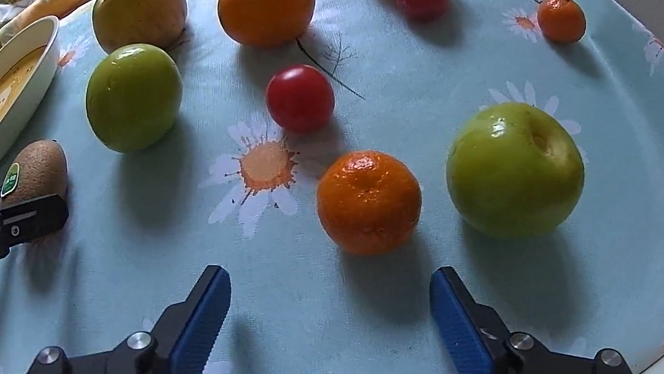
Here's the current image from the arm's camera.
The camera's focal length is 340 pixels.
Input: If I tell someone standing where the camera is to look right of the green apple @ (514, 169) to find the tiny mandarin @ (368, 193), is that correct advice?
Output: No.
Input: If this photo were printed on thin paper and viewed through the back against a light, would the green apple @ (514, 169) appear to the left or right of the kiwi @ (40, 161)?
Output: Left.
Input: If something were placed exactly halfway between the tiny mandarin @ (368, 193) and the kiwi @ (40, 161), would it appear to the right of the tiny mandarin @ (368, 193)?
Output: No.
